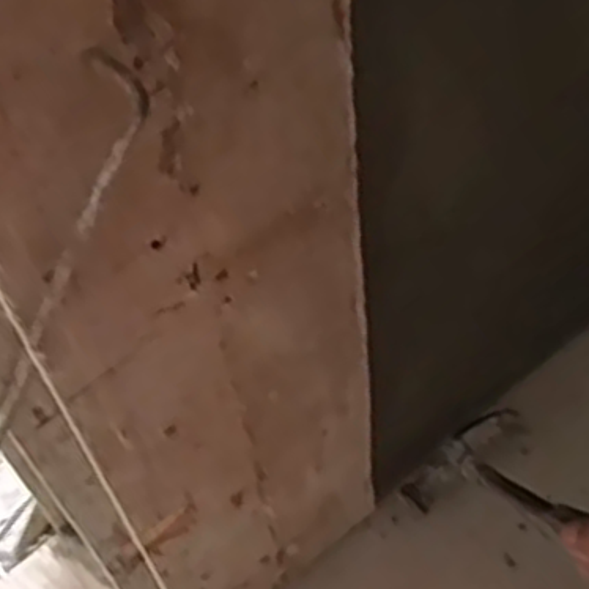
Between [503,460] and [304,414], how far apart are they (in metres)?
0.260

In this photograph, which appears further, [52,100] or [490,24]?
[490,24]

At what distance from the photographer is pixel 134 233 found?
358 mm

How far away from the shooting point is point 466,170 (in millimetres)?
535

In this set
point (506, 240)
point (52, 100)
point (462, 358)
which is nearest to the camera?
point (52, 100)

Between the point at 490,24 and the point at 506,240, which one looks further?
the point at 506,240

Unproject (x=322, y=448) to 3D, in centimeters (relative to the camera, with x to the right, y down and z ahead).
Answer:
(1.6, 8.8, 58.0)

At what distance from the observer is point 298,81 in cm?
36.3

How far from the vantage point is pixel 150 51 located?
0.309 metres

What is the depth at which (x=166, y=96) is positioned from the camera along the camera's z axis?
0.325 meters

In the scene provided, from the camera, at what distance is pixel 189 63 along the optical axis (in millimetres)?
323

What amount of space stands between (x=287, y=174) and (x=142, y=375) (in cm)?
10.0

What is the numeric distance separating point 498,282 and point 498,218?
7.0cm

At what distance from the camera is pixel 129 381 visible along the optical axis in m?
0.411

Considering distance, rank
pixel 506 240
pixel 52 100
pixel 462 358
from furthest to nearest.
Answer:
pixel 462 358 > pixel 506 240 > pixel 52 100

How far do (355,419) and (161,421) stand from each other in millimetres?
170

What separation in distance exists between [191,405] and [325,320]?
7.8 cm

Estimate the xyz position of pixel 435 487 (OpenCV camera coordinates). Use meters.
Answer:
(0.098, 0.135, 0.698)

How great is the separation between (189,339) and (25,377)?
77mm

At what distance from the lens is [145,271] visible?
373 mm

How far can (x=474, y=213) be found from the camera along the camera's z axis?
0.570 metres

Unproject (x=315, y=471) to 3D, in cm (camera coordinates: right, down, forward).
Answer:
(1.2, 10.4, 59.3)
